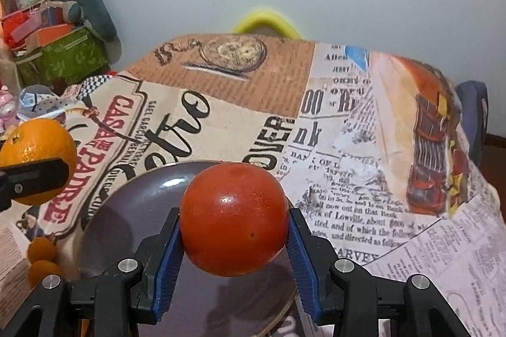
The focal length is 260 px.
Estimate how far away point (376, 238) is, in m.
0.206
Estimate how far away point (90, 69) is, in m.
1.368
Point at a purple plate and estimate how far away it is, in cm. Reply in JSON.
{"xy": [213, 312], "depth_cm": 16.9}
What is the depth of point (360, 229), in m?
0.217
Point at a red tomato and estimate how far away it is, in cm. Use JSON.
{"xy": [235, 208], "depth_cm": 9.4}
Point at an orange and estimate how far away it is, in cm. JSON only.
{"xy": [38, 139], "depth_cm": 13.1}
